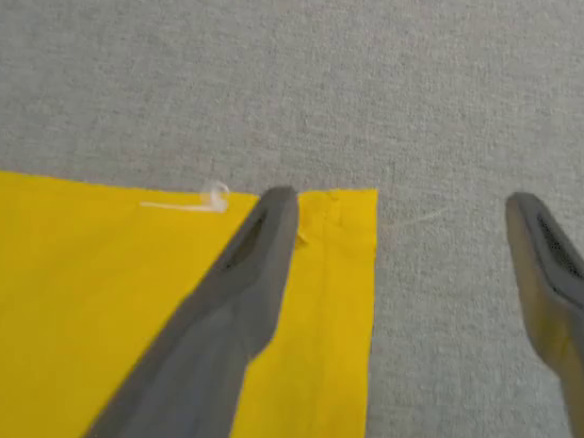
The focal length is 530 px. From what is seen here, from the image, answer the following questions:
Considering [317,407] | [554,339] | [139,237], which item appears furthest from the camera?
[139,237]

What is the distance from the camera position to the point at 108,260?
0.633ft

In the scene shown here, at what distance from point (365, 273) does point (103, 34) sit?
14.6 cm

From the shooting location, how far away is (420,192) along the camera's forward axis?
0.651ft

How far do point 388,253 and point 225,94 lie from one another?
91 mm

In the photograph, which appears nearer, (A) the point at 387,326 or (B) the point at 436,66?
(A) the point at 387,326

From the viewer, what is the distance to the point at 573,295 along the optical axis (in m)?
0.077

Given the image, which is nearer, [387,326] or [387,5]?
[387,326]

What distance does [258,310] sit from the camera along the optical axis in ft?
0.282

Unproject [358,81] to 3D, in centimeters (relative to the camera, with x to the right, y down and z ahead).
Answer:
(2.8, -5.7, 21.5)

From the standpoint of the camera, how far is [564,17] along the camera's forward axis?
22.5 cm

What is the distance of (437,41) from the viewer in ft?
0.725

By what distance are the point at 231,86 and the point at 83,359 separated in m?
0.110

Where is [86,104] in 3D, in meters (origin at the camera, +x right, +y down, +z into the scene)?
(-0.078, -0.045, 0.215)

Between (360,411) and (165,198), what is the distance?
0.099 m

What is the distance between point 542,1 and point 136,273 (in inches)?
8.40

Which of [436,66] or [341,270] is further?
[436,66]

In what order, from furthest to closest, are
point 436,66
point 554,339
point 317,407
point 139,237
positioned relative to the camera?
point 436,66, point 139,237, point 317,407, point 554,339

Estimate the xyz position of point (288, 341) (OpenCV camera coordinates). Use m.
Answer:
(0.000, 0.039, 0.179)

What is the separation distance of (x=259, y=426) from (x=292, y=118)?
0.360ft

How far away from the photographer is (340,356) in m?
0.178

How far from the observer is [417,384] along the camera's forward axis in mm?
179

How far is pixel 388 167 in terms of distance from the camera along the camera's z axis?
0.202 m
